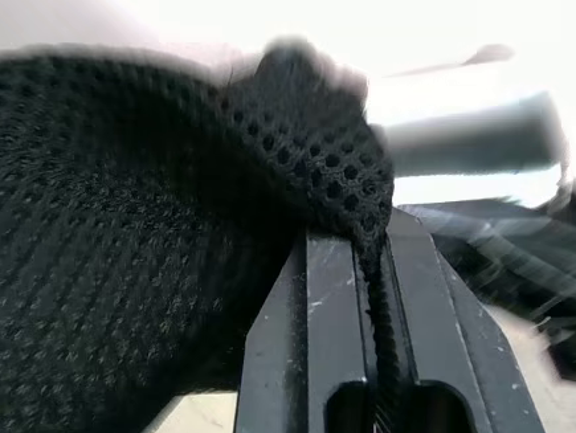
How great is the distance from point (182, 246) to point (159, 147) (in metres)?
0.018

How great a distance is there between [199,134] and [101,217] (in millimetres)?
23

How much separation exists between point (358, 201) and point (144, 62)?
48 mm

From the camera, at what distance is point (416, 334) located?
6.2 centimetres

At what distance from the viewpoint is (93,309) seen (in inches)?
3.45

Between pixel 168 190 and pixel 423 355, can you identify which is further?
pixel 168 190

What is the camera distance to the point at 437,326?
0.206ft

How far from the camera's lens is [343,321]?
0.064 m

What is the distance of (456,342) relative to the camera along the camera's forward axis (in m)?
0.062

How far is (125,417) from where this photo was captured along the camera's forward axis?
3.28 inches

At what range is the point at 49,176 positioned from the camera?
0.094 meters

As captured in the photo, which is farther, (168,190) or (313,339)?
(168,190)

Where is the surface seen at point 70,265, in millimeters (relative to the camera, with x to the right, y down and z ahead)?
(-36, 8, 89)

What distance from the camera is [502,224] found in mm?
98

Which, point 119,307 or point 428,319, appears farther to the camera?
point 119,307

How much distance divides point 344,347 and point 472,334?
0.016 metres

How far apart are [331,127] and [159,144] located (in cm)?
3.2

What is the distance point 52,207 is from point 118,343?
1.05 inches

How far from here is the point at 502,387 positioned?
58 mm

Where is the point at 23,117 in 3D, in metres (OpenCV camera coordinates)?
(-0.048, -0.018, 0.095)

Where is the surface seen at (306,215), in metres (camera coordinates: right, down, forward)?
(0.003, 0.000, 0.078)
